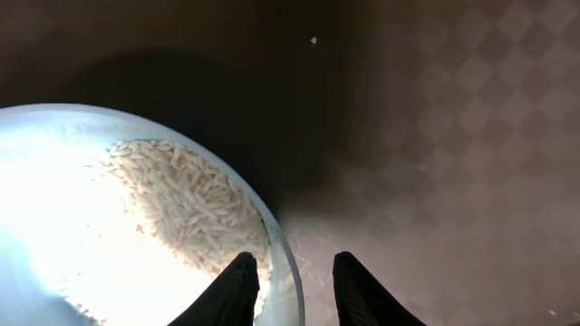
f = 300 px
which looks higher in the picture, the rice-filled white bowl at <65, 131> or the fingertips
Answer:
the rice-filled white bowl at <65, 131>
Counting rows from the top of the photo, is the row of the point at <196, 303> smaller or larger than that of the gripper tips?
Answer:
larger
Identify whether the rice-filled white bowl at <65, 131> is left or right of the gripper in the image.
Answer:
left
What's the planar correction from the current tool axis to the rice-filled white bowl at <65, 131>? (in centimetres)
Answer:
left 7.3 cm, up 4.0 cm
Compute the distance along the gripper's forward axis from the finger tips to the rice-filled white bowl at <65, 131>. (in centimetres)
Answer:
1.9 cm
